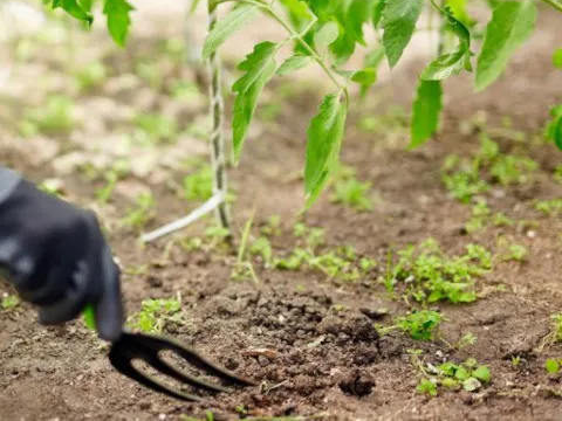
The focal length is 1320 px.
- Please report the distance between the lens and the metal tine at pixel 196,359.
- About 98.9 centimetres
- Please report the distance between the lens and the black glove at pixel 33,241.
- About 89.2 centimetres
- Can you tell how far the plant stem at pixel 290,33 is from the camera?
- About 114.3 centimetres
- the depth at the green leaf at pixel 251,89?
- About 112.1 centimetres
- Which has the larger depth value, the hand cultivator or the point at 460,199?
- The point at 460,199
